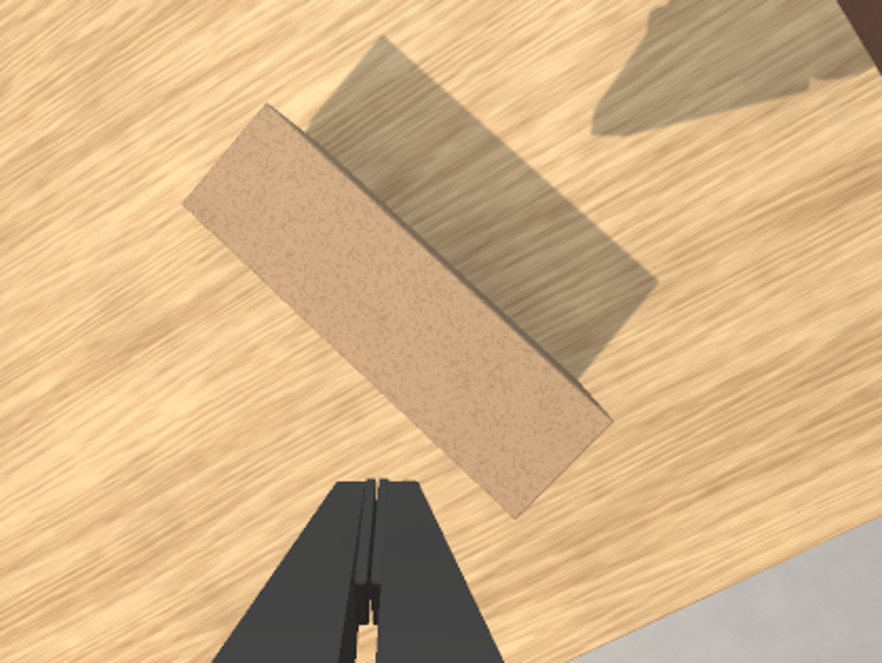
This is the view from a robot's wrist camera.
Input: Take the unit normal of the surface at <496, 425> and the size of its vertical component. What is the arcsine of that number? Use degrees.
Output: 90
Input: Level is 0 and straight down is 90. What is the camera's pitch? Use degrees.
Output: 83
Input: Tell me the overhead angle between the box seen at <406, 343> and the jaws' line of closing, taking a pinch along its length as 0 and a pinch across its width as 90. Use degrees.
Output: 43
